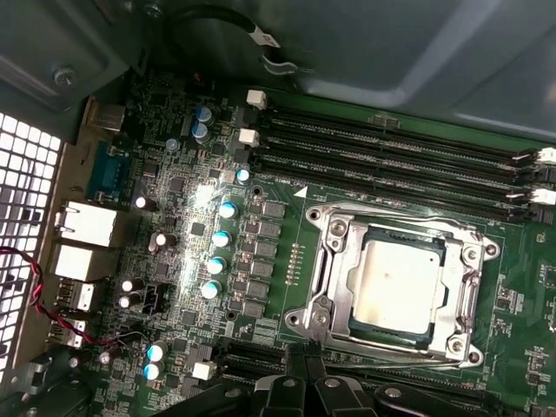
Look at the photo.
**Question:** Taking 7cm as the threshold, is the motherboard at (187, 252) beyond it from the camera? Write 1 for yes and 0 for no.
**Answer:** 1

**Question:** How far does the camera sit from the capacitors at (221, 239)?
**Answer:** About 17.3cm.

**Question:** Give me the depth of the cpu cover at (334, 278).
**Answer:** About 17.4cm.

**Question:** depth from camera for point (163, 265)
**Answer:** About 18.0cm.

